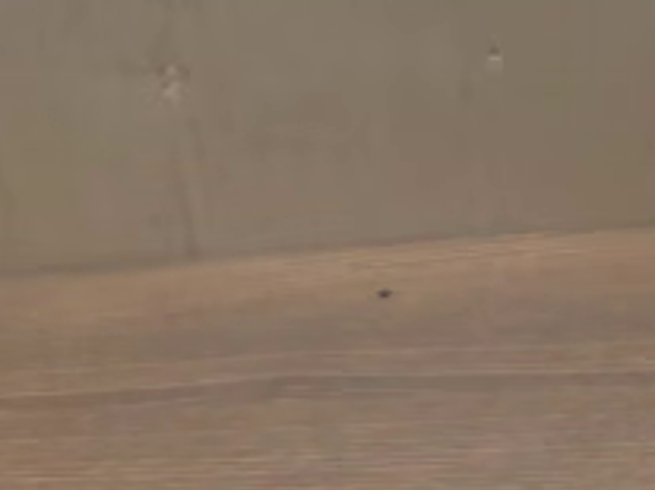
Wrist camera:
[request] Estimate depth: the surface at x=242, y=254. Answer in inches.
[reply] Approximately 25.9 in.
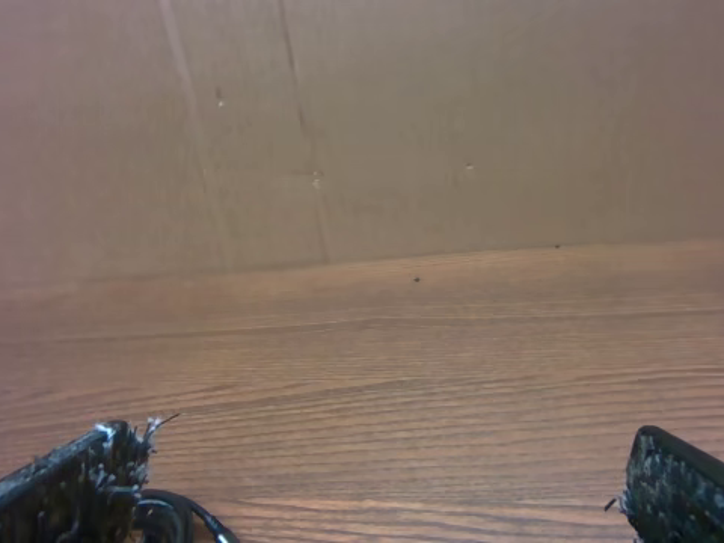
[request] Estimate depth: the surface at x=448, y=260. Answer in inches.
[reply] Approximately 24.2 in.
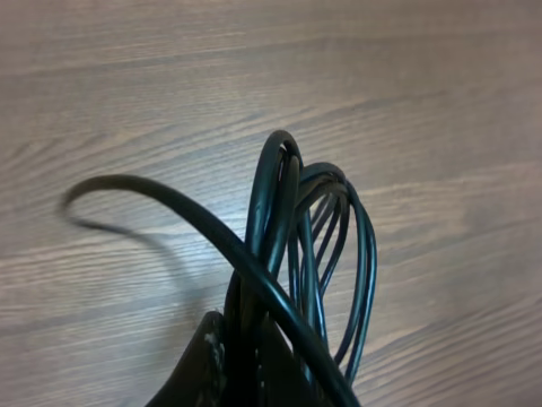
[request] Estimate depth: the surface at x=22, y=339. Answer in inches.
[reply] Approximately 13.3 in.
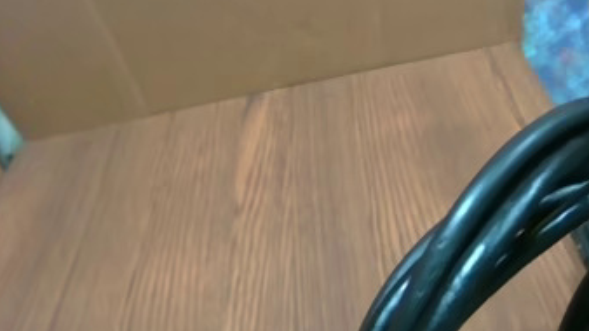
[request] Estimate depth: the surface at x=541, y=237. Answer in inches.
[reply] Approximately 3.4 in.
